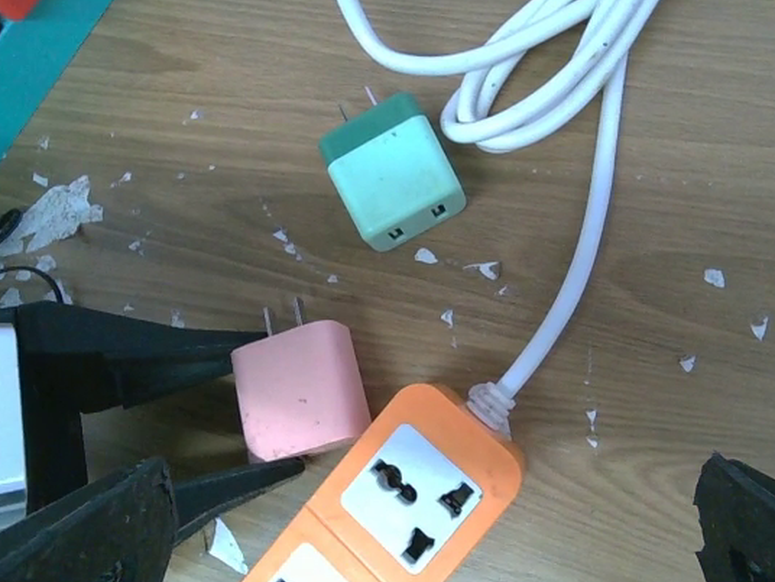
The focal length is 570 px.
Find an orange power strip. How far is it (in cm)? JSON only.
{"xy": [415, 495], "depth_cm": 17.5}
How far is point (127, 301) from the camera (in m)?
0.244
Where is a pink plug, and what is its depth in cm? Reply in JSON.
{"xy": [300, 380], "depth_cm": 19.3}
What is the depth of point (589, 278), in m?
0.205
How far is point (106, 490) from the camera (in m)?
0.082
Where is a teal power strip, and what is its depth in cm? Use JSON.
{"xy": [29, 54], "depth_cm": 25.8}
